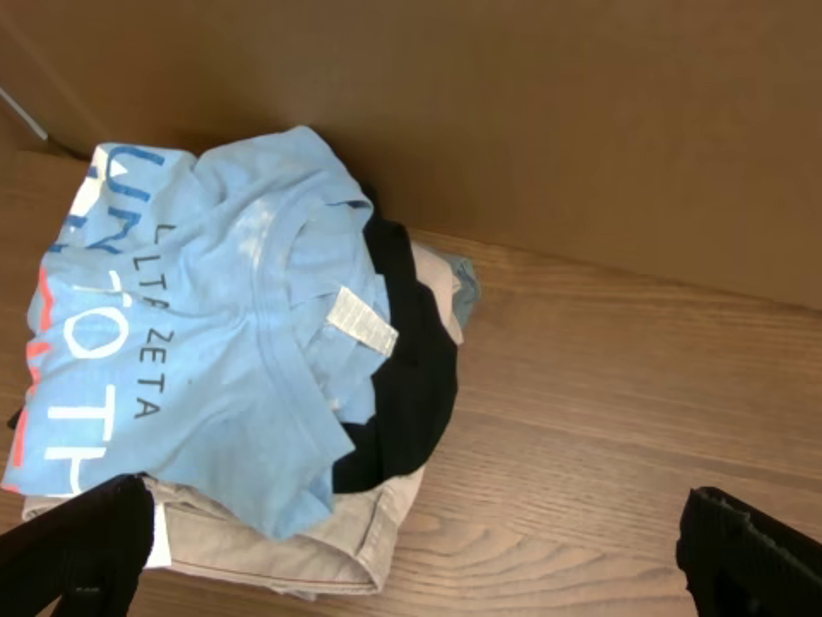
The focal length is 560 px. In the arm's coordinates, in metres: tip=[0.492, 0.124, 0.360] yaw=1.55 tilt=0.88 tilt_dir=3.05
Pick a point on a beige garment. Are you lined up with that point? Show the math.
Beige garment: pixel (333, 559)
Where the gripper would land if it went straight down: (379, 543)
Error right in the picture ≈ -0.030 m
Error up in the picture ≈ -0.010 m
Picture right, in the arm's axes = (cos(yaw), sin(yaw)) = (cos(1.55), sin(1.55)) = (0.021, 1.000)
Picture up, in the arm's axes = (-sin(yaw), cos(yaw)) = (-1.000, 0.021)
Move = error right × picture right + error up × picture up = -0.030 × (0.021, 1.000) + (-0.010) × (-1.000, 0.021) = (0.009, -0.030) m
Goal = tip + move = (0.492, 0.124) + (0.009, -0.030) = (0.501, 0.094) m
Distance to move = √(0.009² + (-0.030)²) = 0.031 m
Lined up (within 0.02 m)? 0.031 ≥ 0.02, so no
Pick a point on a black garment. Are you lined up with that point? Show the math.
Black garment: pixel (396, 439)
Where the gripper would land if it went straight down: (379, 543)
Error right in the picture ≈ 0.009 m
Error up in the picture ≈ 0.061 m
Picture right, in the arm's axes = (cos(yaw), sin(yaw)) = (cos(1.55), sin(1.55)) = (0.021, 1.000)
Picture up, in the arm's axes = (-sin(yaw), cos(yaw)) = (-1.000, 0.021)
Move = error right × picture right + error up × picture up = 0.009 × (0.021, 1.000) + 0.061 × (-1.000, 0.021) = (-0.061, 0.010) m
Goal = tip + move = (0.492, 0.124) + (-0.061, 0.010) = (0.431, 0.134) m
Distance to move = √((-0.061)² + 0.010²) = 0.062 m
Lined up (within 0.02 m)? 0.062 ≥ 0.02, so no
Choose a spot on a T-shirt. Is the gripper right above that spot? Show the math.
T-shirt: pixel (196, 369)
Where the gripper would land if it went straight down: (379, 543)
Error right in the picture ≈ -0.110 m
Error up in the picture ≈ 0.090 m
Picture right, in the arm's axes = (cos(yaw), sin(yaw)) = (cos(1.55), sin(1.55)) = (0.021, 1.000)
Picture up, in the arm's axes = (-sin(yaw), cos(yaw)) = (-1.000, 0.021)
Move = error right × picture right + error up × picture up = -0.110 × (0.021, 1.000) + 0.090 × (-1.000, 0.021) = (-0.092, -0.108) m
Goal = tip + move = (0.492, 0.124) + (-0.092, -0.108) = (0.400, 0.016) m
Distance to move = √((-0.092)² + (-0.108)²) = 0.142 m
Lined up (within 0.02 m)? 0.142 ≥ 0.02, so no
